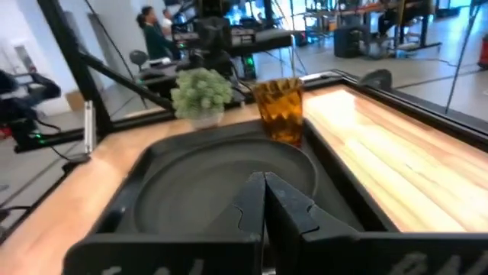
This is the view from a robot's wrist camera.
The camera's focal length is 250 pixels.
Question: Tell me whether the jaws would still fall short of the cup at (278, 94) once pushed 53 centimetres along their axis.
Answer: No

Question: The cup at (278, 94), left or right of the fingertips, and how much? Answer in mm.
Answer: right: 52

